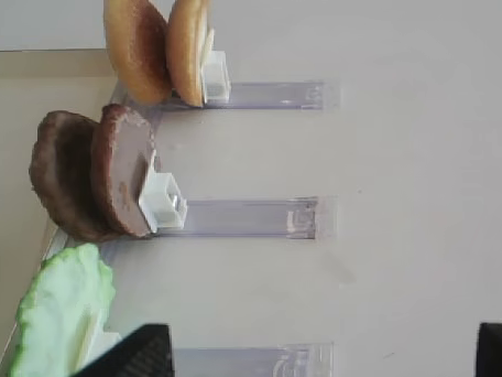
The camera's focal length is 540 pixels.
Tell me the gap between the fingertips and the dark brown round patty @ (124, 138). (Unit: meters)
approx. 0.280 m
